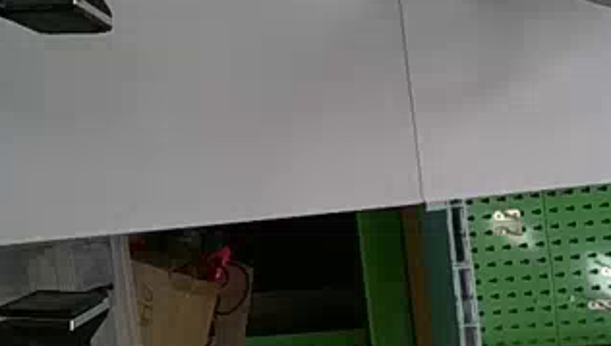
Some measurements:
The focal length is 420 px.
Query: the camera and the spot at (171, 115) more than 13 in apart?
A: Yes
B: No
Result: A
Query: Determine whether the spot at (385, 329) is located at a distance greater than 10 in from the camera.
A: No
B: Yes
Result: B
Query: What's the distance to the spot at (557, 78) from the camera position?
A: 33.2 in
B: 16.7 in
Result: B
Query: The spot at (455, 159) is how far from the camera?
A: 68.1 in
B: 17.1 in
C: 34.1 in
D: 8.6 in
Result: B
